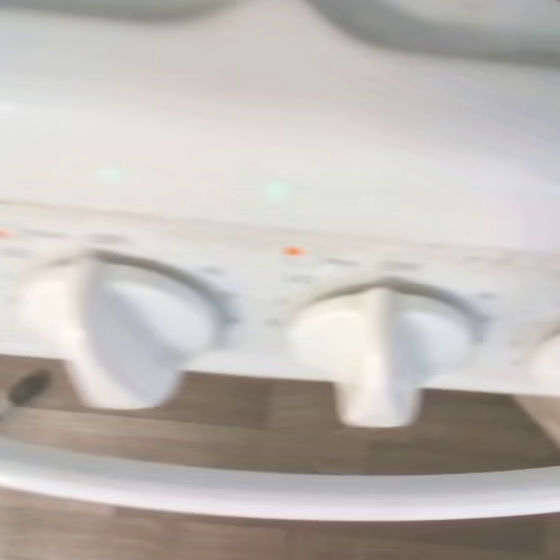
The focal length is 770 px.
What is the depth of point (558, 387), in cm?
22.6
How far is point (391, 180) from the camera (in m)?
0.157
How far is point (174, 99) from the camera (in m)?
0.149
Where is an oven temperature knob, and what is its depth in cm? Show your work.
Location: (126, 324)
Endpoints: (65, 363), (179, 278)
Span in pixels = √((179 - 65)² + (363 - 278)²) = 142 px
Real span ≈ 3.4 cm
Distance from the camera = focal length × real span / span in pixels = 770 × 3.4 / 142 = 18.4 cm
